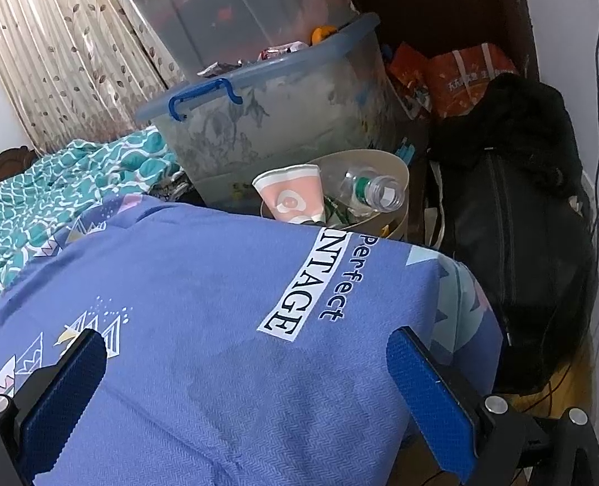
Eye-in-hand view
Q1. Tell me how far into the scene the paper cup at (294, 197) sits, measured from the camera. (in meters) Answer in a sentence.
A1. The paper cup at (294, 197) lies at roughly 0.430 meters from the camera.

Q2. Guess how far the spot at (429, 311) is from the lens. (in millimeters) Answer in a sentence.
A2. Along the camera's viewing axis, the spot at (429, 311) is 257 millimeters out.

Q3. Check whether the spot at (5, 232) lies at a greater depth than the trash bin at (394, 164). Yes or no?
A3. yes

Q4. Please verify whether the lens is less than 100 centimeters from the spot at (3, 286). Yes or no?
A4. yes

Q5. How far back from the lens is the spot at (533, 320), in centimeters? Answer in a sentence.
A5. From where the picture was taken, the spot at (533, 320) is about 51.3 centimeters away.

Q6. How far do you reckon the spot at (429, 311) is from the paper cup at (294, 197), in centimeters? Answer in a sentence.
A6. A straight line from the spot at (429, 311) to the paper cup at (294, 197) would be 23.3 centimeters long.

